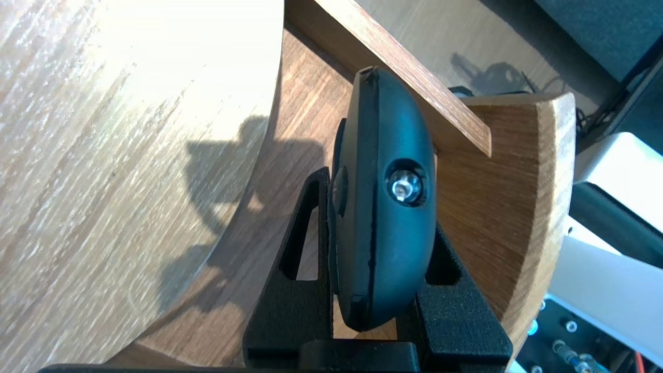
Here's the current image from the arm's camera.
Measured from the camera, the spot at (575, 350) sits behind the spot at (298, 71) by 68 millimeters.
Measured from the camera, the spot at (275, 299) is 82 millimeters away.
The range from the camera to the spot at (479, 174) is 218 millimeters.
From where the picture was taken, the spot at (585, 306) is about 214 millimeters away.
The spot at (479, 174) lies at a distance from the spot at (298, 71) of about 139 millimeters.
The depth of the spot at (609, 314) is 198 millimeters.
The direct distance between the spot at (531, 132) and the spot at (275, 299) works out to 157 millimeters.
